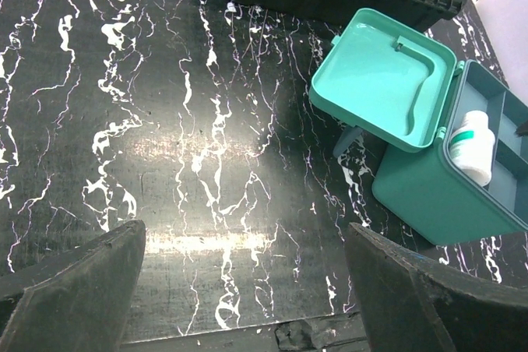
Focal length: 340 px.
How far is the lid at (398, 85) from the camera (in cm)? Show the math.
True span ≈ 16.1 cm
Opposite edges: (330, 51), (442, 107)
Apparent span = √((442 − 330)² + (107 − 51)²) = 125 px
Distance = focal length × true span / apparent span = 340 × 16.1 / 125 = 43.8 cm
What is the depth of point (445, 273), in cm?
8.8
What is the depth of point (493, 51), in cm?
79.6
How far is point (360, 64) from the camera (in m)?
0.464
